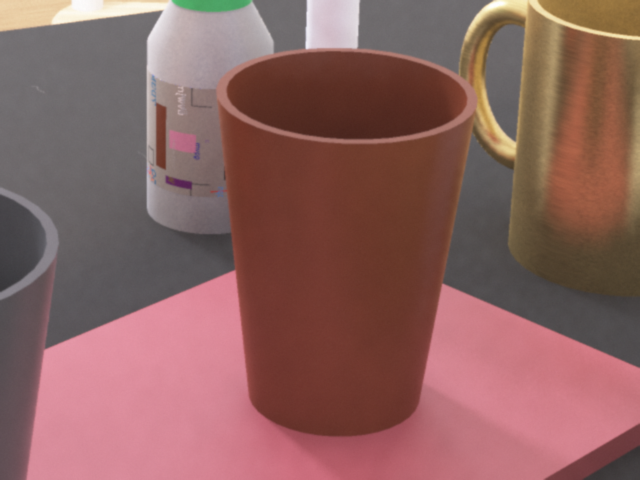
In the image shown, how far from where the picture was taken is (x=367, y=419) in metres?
0.662

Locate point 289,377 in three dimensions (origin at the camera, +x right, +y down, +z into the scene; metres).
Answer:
(-0.009, 0.041, 0.656)

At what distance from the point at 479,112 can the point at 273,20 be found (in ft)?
0.721

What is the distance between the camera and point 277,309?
646 mm

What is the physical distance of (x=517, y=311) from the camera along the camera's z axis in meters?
0.762

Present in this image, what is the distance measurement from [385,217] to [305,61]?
0.074 m

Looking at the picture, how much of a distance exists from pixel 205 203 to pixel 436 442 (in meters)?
0.179

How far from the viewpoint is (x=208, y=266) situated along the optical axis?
2.578ft

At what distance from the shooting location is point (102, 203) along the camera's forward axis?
2.729ft

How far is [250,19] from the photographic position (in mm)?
790

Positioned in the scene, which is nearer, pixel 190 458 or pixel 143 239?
pixel 190 458

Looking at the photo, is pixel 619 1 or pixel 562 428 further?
pixel 619 1

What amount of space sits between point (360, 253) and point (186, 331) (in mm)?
111

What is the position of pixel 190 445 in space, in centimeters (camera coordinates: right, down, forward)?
(-3.9, 6.2, 65.5)

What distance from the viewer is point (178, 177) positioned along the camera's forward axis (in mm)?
803

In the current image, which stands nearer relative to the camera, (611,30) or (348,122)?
(348,122)

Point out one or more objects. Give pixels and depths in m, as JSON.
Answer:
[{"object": "mug", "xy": [569, 138], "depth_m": 0.759}]

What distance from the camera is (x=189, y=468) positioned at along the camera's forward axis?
0.643 metres
